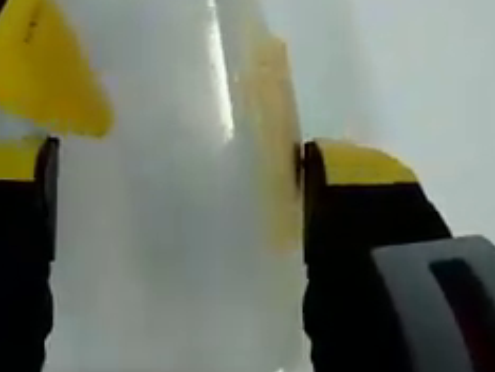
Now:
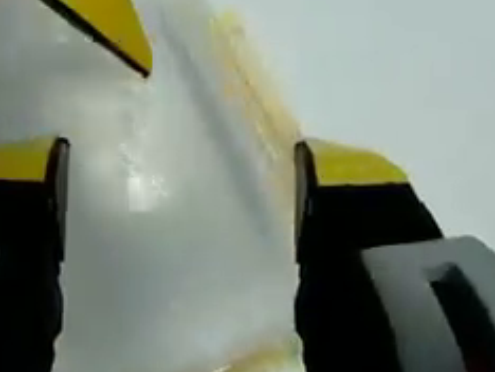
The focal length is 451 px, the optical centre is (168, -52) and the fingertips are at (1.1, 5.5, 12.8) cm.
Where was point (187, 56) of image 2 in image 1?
[227, 62]
